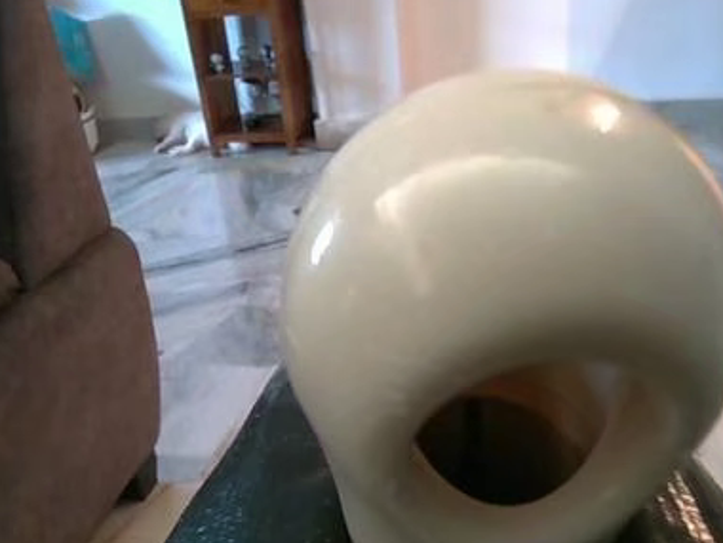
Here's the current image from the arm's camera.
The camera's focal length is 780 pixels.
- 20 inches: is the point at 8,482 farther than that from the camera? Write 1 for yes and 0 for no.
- 1
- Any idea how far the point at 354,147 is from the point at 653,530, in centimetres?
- Approx. 4.4 centimetres
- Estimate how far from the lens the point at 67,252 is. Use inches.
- Approx. 37.2 inches
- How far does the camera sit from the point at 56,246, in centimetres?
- Approx. 92.7 centimetres
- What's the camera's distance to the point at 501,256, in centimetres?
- Approx. 6.7 centimetres
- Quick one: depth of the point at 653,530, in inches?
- Approx. 2.5 inches
